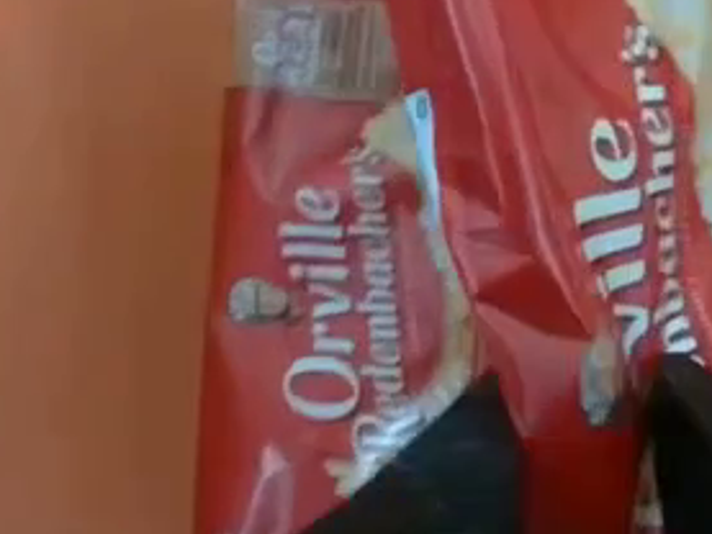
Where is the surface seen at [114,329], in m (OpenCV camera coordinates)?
(-0.051, 0.014, 0.192)

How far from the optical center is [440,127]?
0.093m

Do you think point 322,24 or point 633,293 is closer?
point 633,293

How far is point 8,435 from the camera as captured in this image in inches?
6.78

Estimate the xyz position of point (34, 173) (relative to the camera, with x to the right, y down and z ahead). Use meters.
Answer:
(-0.058, -0.018, 0.165)

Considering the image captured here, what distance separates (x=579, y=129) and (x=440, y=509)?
0.048m

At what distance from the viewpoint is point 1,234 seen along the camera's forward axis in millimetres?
164

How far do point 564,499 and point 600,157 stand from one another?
0.127ft

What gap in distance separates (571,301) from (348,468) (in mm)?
112

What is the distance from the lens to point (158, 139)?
0.616ft

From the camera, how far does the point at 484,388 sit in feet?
0.297

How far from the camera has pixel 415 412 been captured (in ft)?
0.608

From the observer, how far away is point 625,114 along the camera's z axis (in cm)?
9.6

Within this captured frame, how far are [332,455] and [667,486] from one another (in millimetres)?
110

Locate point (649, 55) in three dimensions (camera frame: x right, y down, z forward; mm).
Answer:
(37, -27, 100)

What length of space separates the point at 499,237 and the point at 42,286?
0.371ft

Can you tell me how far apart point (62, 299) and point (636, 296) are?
4.91 inches

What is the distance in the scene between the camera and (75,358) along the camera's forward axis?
0.184m

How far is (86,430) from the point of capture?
18.8cm
